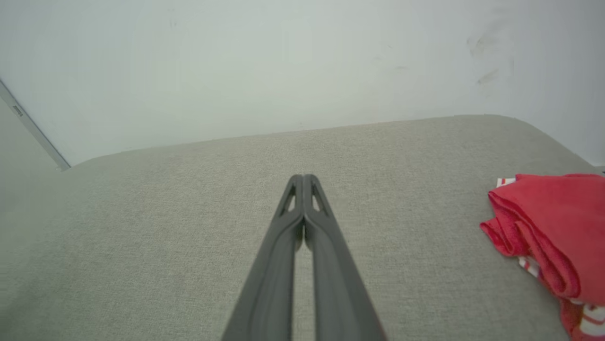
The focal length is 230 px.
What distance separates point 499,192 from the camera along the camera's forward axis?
239 mm

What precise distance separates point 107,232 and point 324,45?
0.573m

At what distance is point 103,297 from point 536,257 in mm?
427

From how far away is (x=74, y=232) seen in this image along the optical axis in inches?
13.30

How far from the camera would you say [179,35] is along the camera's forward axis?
1.942ft

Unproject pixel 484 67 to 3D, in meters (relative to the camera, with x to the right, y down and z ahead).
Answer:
(0.443, -0.240, 0.543)

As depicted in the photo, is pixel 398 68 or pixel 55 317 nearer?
pixel 55 317

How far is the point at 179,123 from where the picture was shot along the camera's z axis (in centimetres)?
73.6

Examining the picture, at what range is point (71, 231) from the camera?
1.125 ft

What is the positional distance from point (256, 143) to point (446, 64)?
0.494m

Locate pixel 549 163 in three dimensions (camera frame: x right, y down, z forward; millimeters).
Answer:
(346, -5, 306)

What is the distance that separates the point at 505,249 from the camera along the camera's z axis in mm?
213

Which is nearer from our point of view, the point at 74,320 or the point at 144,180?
the point at 74,320

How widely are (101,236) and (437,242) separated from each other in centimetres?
43.8

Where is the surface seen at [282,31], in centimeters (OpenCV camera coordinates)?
(-4.8, -33.2, 55.9)

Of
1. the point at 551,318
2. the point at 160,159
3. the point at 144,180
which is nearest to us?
the point at 551,318

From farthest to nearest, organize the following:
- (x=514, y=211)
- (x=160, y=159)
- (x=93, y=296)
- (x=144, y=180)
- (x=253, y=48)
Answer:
(x=253, y=48), (x=160, y=159), (x=144, y=180), (x=93, y=296), (x=514, y=211)

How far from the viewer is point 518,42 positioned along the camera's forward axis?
50.3cm

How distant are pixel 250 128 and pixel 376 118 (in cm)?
37.4

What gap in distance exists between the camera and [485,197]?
0.270 metres

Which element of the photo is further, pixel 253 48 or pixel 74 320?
pixel 253 48

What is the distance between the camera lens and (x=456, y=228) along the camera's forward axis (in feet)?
0.795

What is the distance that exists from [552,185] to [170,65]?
2.662 ft
